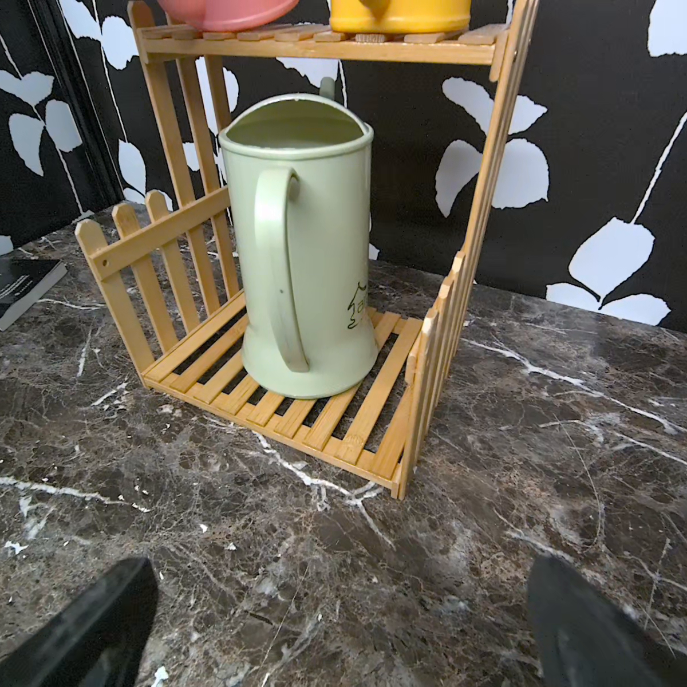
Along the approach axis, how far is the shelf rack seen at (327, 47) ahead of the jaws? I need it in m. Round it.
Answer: Roughly 0.24 meters.
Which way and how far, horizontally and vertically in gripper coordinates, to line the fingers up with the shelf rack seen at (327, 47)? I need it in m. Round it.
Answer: Left 0.01 meters / up 0.14 meters.
